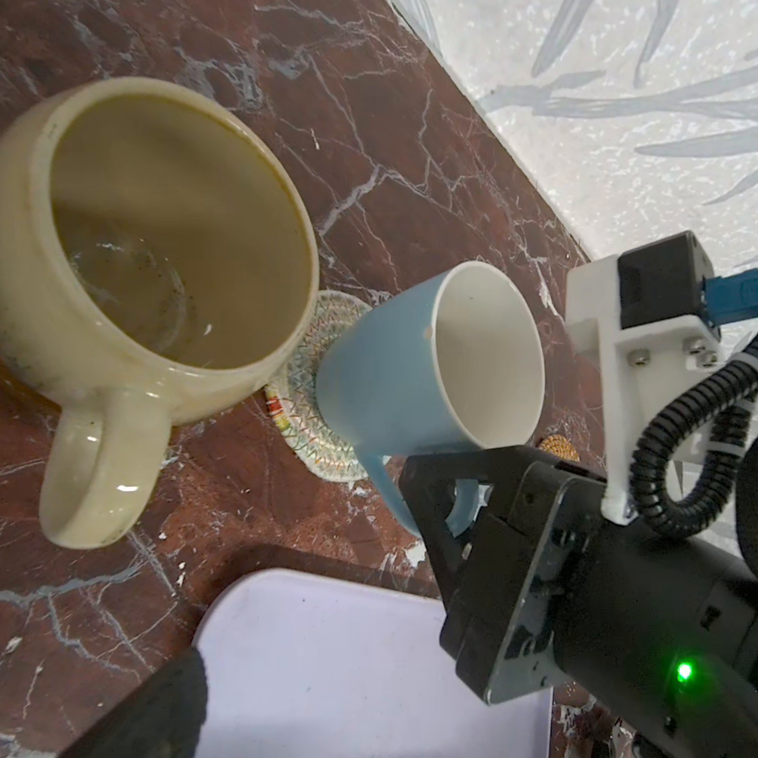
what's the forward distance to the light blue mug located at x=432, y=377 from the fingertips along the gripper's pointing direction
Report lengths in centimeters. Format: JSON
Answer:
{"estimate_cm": 12.2}
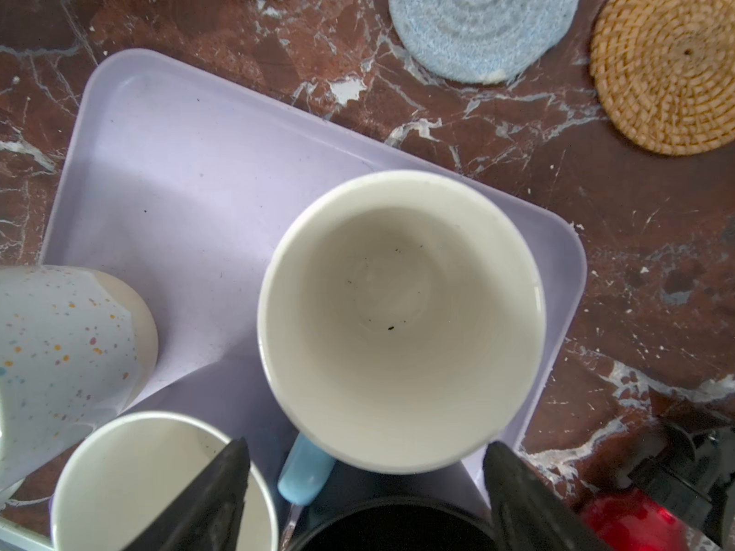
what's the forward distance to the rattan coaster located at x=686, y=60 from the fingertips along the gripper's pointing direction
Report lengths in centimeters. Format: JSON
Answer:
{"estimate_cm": 14.6}
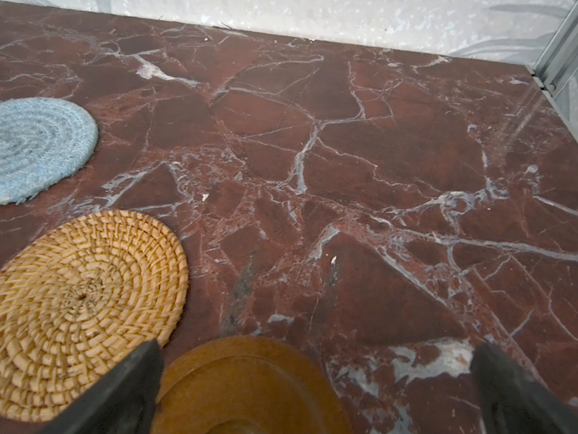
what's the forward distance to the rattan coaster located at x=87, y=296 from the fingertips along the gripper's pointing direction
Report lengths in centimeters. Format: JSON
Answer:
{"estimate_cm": 6.8}
